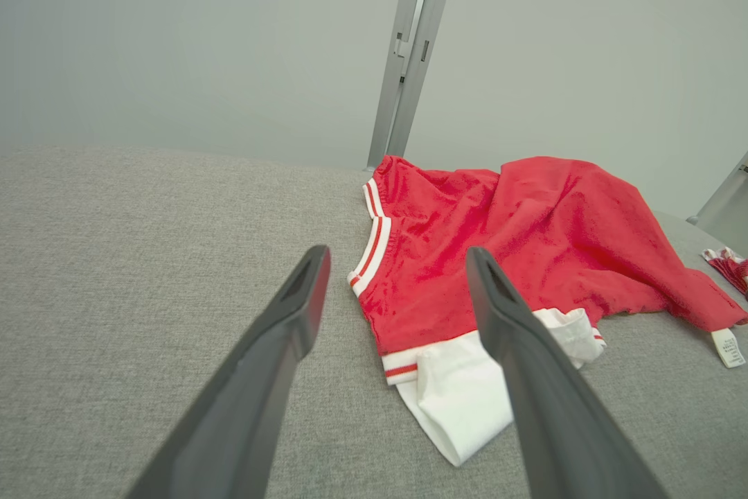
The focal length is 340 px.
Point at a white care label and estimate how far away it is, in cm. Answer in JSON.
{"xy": [724, 340], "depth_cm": 28.2}
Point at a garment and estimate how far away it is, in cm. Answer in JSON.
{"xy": [737, 269], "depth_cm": 39.4}
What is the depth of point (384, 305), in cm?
22.5
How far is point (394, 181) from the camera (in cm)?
34.4
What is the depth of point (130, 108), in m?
0.59
